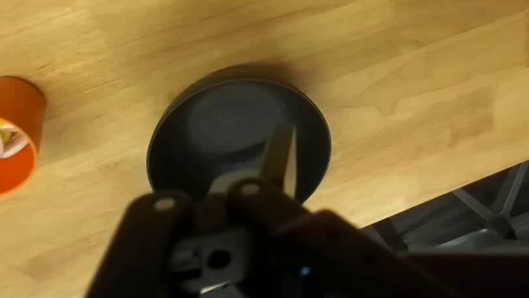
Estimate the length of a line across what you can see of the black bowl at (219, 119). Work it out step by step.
True size ≈ 15.8 cm
Edge pixels: (154, 132), (329, 135)
Size in the image = √((329 − 154)² + (135 − 132)²) = 175 px
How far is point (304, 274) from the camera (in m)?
0.093
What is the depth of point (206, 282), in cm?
11.4
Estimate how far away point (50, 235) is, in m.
0.509
